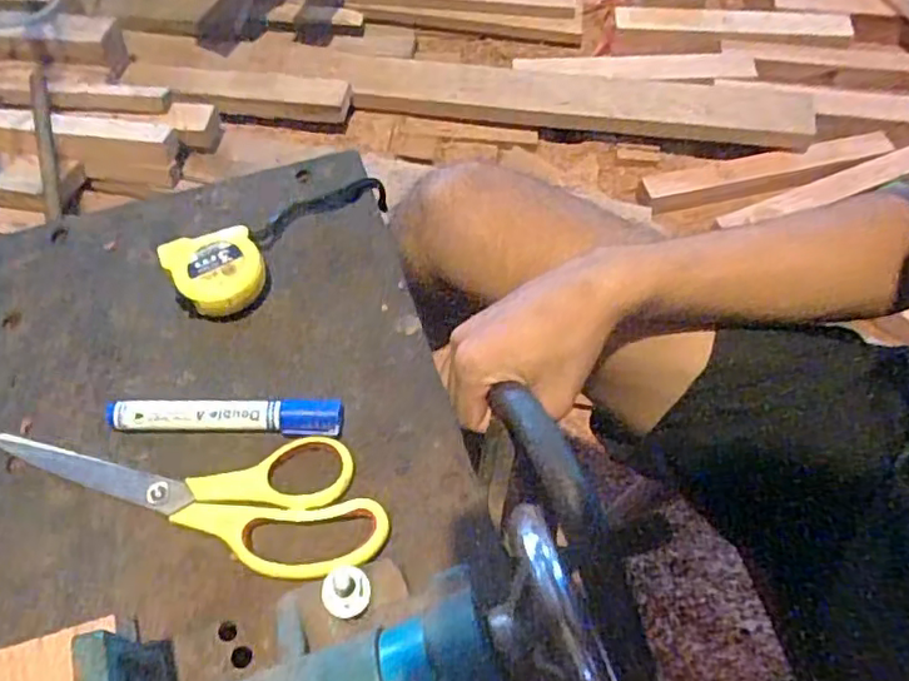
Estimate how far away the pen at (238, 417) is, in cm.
42.3
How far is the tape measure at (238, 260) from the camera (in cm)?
48.4
